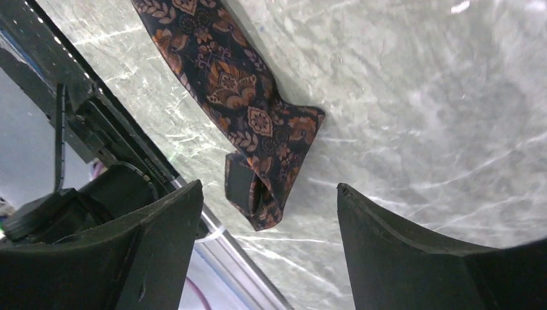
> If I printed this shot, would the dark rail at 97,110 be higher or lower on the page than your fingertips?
higher
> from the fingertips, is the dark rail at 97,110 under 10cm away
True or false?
false
